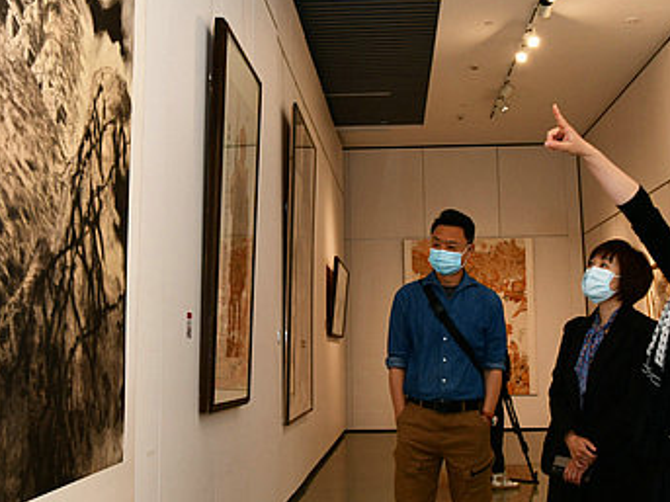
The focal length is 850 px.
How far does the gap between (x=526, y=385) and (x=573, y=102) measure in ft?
14.4

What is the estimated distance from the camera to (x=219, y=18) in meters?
4.05

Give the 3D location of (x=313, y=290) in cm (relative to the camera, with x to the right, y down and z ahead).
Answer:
(-22, 39, 854)

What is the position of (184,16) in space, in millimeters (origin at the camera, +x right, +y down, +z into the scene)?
(-635, -988, 3556)

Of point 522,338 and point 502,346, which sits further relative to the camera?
point 522,338

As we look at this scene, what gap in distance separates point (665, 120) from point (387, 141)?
5.01 m

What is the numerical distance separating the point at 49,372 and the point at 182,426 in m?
1.45

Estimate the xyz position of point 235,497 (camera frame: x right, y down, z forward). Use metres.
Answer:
(-0.55, 1.35, 4.67)

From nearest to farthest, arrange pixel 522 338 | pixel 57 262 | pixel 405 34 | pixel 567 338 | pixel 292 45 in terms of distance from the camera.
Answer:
1. pixel 57 262
2. pixel 567 338
3. pixel 292 45
4. pixel 405 34
5. pixel 522 338

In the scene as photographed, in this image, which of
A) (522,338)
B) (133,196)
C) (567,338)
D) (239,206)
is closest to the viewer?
(133,196)

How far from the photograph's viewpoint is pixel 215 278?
3835 mm

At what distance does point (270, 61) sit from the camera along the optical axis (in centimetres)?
601

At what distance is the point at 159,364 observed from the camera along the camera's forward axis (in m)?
3.13

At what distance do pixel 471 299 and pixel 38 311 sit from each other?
2385mm

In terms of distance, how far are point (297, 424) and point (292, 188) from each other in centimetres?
215

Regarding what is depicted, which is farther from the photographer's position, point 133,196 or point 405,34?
point 405,34

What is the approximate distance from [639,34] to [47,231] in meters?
8.01

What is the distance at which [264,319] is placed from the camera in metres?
5.66

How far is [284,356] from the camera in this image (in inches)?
258

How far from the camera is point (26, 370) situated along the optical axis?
1.98m

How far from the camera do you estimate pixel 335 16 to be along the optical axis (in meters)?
8.07

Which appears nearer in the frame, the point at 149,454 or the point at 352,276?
the point at 149,454

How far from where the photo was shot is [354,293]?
43.4 feet
